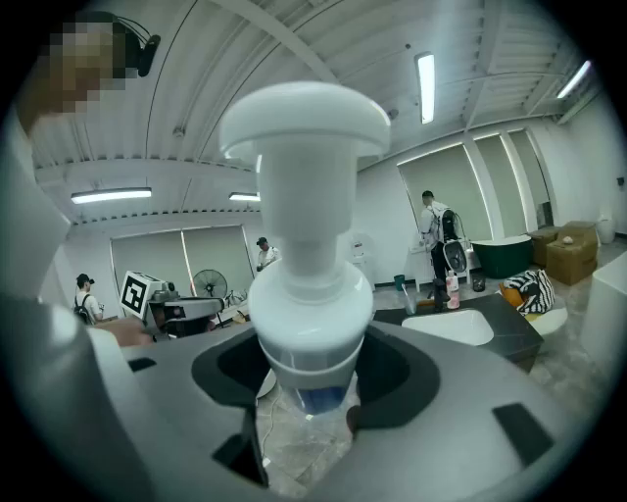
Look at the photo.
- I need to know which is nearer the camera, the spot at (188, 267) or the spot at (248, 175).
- The spot at (248, 175) is the nearer one.
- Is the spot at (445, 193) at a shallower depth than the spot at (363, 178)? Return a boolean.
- True
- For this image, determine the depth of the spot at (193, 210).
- Roughly 2.83m.
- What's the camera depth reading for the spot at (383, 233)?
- Approximately 2.97m.
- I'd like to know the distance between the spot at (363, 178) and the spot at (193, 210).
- Somewhere around 3.99m.
